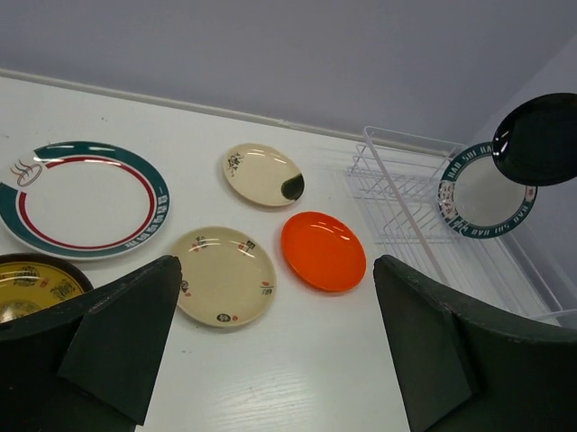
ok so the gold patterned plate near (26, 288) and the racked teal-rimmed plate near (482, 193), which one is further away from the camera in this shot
The racked teal-rimmed plate.
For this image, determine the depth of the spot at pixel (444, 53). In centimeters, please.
73.0 cm.
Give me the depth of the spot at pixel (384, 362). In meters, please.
0.497 m.
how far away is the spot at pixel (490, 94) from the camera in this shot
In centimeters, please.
85.6 cm.
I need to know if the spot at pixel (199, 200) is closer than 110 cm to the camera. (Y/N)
Y.
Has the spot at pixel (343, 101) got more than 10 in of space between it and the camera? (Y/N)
Y.
